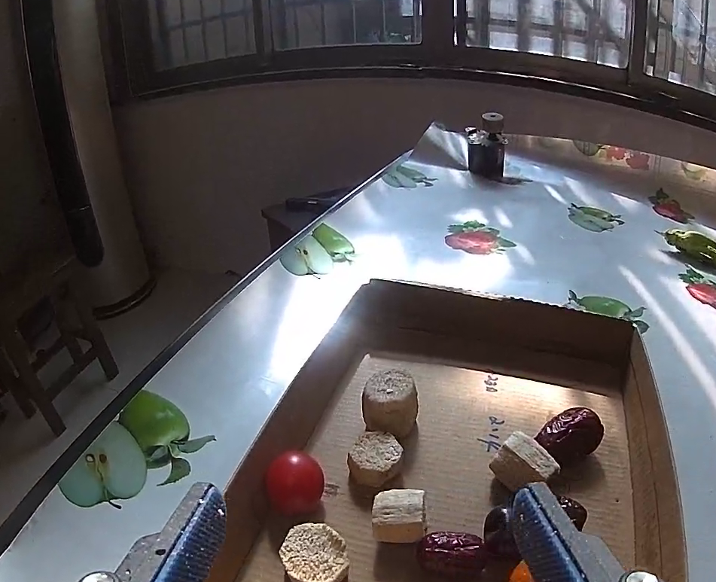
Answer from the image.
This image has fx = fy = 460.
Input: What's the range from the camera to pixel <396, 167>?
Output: The distance from the camera to pixel <396, 167> comes out to 0.67 metres.
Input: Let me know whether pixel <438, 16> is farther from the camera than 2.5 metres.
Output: No.
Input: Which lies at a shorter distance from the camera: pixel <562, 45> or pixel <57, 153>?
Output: Between pixel <57, 153> and pixel <562, 45>, the nearer to the camera turns out to be pixel <562, 45>.
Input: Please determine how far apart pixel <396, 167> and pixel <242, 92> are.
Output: The actual distance between pixel <396, 167> and pixel <242, 92> is close to 1.12 metres.
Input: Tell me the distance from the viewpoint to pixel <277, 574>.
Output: From where the picture was taken, pixel <277, 574> is about 0.19 metres away.
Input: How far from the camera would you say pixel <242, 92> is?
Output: The image puts pixel <242, 92> at a depth of 1.52 metres.
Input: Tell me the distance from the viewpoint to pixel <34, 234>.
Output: By my estimate, pixel <34, 234> is 1.52 metres from the camera.
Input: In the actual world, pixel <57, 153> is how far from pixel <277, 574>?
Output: Measured in 3D, the distance from pixel <57, 153> to pixel <277, 574> is 1.81 metres.
